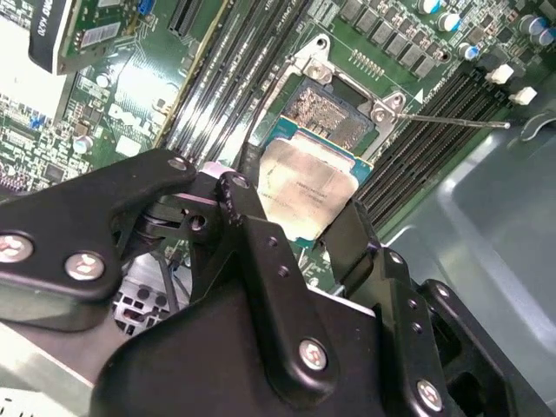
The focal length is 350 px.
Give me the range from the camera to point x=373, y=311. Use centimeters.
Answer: 10.0 cm
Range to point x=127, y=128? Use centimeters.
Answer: 21.3 cm
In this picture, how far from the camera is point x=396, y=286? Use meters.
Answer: 0.103 m
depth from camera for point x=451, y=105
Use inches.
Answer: 7.9 in
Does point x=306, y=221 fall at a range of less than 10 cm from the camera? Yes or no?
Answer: no
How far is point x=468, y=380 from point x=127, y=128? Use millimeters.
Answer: 211 mm
